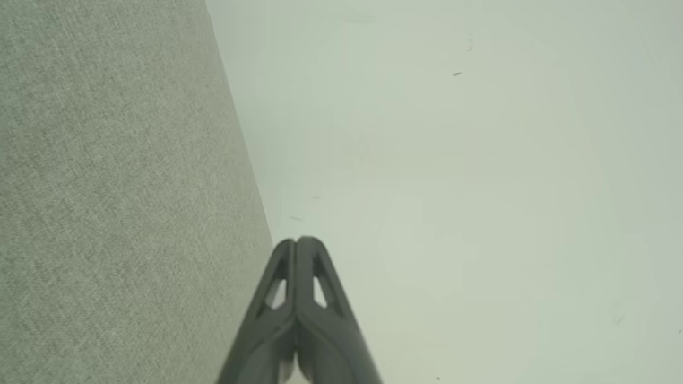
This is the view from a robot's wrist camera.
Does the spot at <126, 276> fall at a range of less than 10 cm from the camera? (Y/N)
N.

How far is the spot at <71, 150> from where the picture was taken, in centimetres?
About 19 cm.

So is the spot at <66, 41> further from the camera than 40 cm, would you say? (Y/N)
N.

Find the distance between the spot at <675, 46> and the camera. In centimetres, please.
About 46 cm.

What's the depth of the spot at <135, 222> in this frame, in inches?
About 9 in.

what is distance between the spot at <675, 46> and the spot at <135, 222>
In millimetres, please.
About 515 mm.

